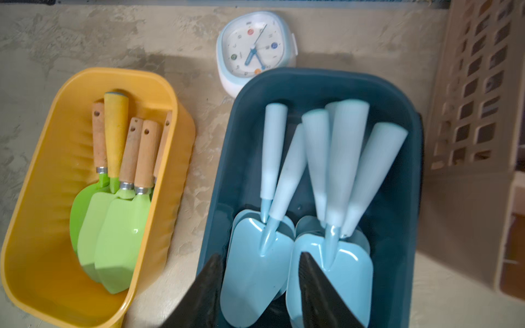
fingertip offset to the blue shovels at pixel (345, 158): 7 centimetres right, then 2 centimetres up, then 8 centimetres forward.
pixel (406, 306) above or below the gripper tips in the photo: Below.
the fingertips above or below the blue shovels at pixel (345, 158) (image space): Below.
